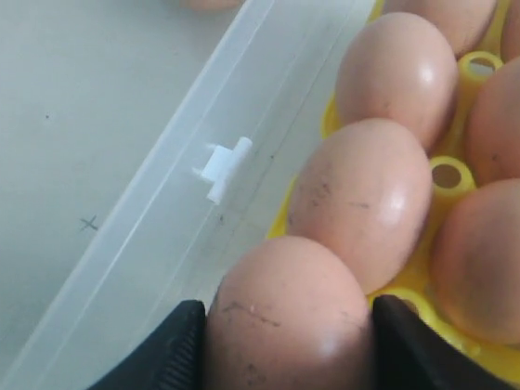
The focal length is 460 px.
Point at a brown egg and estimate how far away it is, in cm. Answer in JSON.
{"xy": [290, 338], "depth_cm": 9.3}
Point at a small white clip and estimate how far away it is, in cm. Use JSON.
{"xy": [222, 166], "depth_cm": 21.9}
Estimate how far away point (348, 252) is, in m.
0.133
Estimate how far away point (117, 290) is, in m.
0.201
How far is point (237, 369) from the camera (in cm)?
9.4
